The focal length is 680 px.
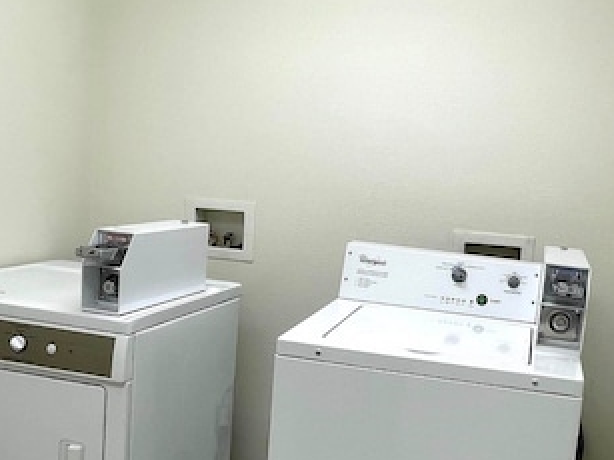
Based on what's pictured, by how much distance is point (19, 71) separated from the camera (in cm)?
225

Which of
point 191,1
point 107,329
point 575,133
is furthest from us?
point 191,1

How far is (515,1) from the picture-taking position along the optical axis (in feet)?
6.95

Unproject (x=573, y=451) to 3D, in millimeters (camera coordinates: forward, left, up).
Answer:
(1323, -556, -463)

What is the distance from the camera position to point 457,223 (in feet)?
7.23

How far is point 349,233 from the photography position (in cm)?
232

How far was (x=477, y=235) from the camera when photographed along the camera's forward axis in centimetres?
216

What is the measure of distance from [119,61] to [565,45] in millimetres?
1544

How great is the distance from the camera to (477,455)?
1.38 m

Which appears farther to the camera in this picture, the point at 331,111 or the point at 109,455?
the point at 331,111

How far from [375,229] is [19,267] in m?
1.13

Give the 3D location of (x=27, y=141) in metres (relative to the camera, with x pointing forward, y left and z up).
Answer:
(2.30, 0.86, 0.27)

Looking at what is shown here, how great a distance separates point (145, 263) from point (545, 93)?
51.6 inches

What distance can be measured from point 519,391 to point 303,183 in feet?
3.96

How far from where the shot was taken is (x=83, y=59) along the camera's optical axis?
8.29 ft

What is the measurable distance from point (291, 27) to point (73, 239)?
1069 millimetres

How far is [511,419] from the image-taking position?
136cm

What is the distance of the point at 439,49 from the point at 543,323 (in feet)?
3.30

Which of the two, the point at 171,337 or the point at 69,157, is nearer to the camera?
the point at 171,337

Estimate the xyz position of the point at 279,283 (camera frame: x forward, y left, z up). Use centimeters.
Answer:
(240, 9, -19)

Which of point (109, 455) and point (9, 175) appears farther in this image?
point (9, 175)

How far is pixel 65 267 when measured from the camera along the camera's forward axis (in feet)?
7.61

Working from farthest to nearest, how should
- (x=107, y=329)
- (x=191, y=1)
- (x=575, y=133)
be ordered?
1. (x=191, y=1)
2. (x=575, y=133)
3. (x=107, y=329)
